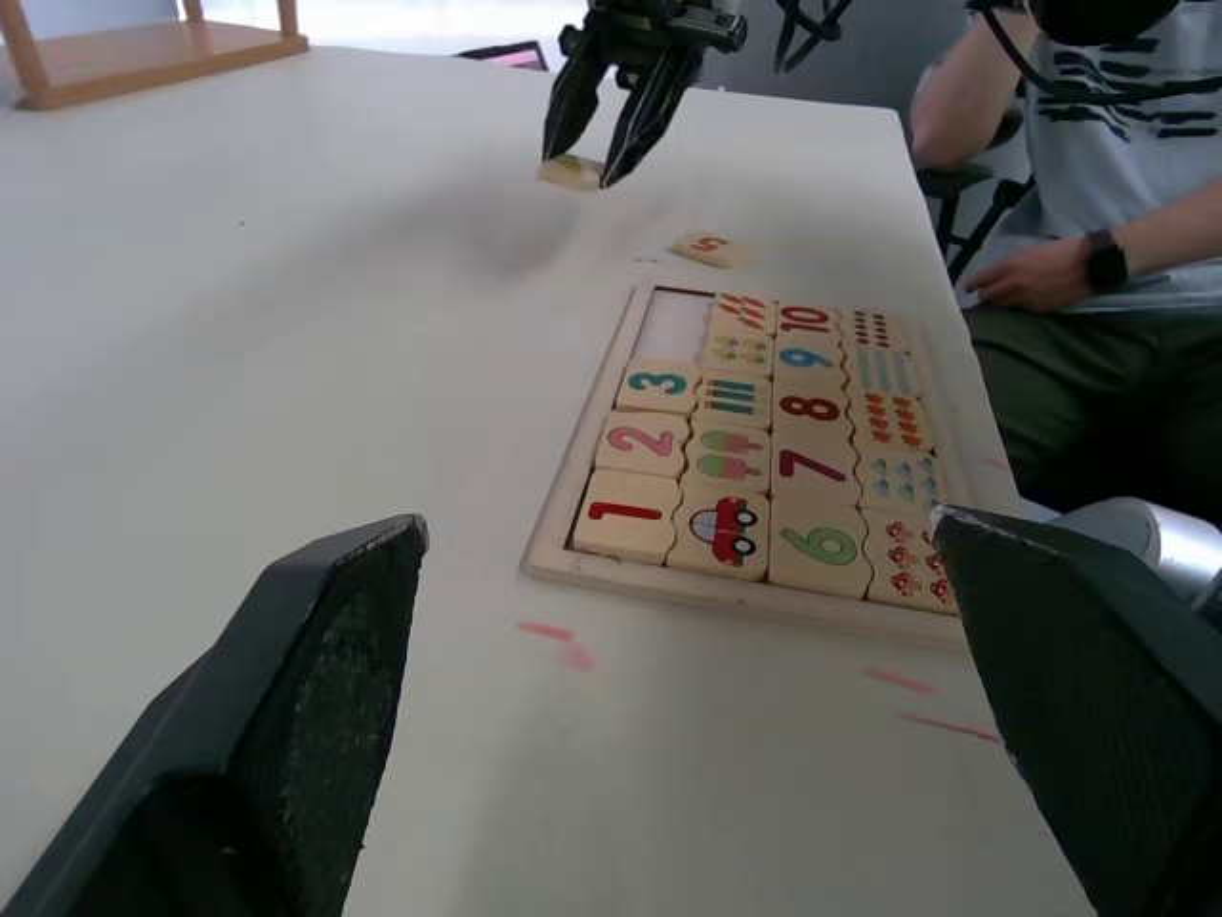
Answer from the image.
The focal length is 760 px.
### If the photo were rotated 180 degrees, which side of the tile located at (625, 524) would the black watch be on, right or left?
Left

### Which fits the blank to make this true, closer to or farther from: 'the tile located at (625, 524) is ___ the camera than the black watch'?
Closer to

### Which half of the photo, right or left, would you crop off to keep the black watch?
Left

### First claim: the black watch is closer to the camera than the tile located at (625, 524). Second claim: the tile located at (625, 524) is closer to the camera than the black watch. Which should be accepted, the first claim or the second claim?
The second claim

